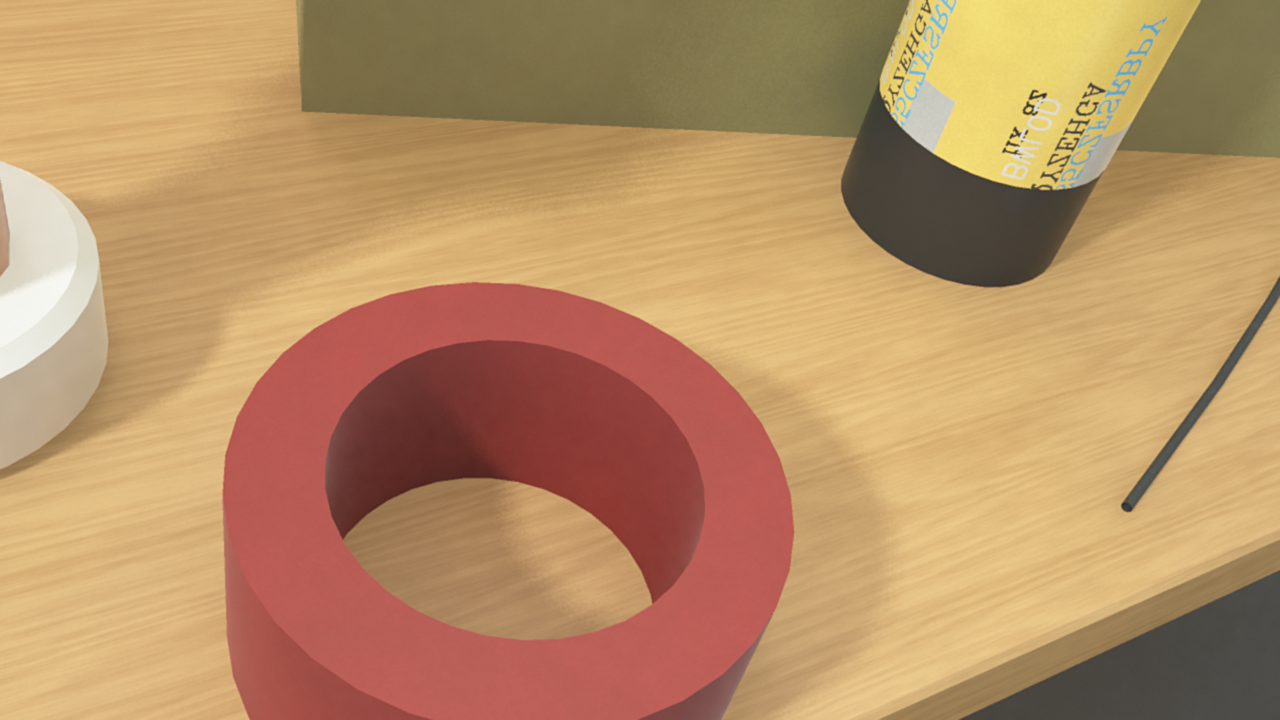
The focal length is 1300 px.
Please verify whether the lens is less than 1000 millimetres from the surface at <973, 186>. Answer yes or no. Yes.
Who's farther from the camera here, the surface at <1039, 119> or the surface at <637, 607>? The surface at <1039, 119>.
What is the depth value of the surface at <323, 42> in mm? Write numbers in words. Three hundred eighty-nine millimetres.
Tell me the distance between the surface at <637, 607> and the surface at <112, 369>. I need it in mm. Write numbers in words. One hundred forty-one millimetres.
